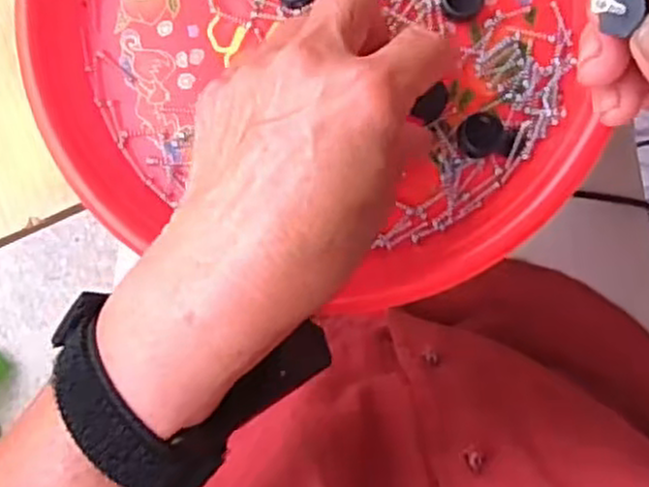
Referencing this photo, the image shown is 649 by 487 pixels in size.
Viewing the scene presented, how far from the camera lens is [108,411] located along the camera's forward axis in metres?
0.224

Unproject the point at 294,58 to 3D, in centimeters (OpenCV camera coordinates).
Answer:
(-0.9, -5.8, 23.1)

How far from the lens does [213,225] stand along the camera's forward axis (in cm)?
22.8

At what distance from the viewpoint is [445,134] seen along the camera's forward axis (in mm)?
309

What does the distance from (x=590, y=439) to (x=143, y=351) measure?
0.219 metres

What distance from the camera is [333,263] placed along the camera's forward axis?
23.0 centimetres

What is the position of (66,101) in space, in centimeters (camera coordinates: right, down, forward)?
(-10.8, -5.9, 30.5)

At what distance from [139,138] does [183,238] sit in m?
0.104

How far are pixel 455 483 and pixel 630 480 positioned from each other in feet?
0.226

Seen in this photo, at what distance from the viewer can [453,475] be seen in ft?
1.029

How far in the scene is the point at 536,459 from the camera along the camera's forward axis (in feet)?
1.067

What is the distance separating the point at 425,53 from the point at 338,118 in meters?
0.042

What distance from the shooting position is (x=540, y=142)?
303mm

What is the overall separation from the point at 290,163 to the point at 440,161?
102 millimetres

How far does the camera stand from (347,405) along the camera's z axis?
1.194 feet

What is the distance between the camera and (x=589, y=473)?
12.49 inches

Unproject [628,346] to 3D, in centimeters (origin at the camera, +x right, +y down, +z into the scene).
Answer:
(20.0, 6.6, 51.7)
